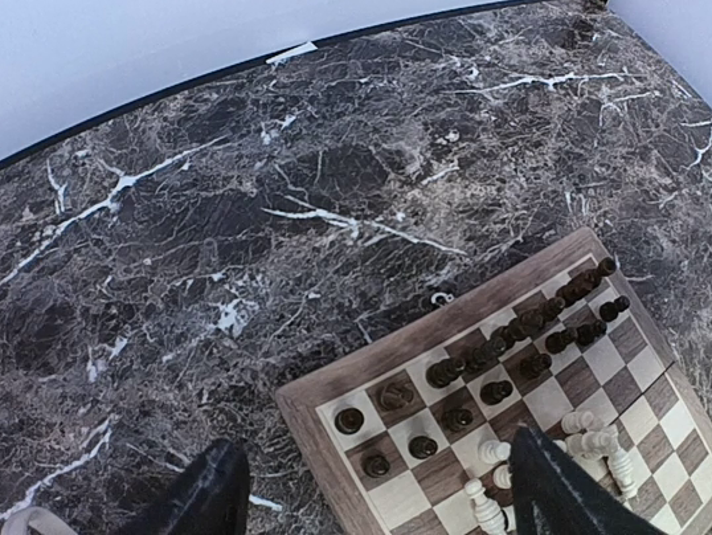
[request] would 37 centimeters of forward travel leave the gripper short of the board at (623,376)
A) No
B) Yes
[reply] A
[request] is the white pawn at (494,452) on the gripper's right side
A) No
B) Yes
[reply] B
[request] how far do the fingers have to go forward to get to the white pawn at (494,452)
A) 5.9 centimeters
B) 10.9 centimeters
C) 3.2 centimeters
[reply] B
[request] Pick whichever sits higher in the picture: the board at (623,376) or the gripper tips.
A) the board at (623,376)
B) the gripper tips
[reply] A
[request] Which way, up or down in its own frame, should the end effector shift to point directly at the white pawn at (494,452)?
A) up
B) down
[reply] B
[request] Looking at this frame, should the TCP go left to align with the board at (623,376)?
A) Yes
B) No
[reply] B
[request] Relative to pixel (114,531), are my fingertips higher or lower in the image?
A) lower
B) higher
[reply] B
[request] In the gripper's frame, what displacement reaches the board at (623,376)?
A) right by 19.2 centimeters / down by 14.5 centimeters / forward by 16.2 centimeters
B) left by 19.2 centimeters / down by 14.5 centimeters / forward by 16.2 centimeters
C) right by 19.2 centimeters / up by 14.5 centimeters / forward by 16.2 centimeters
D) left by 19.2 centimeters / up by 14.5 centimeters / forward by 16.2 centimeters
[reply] A
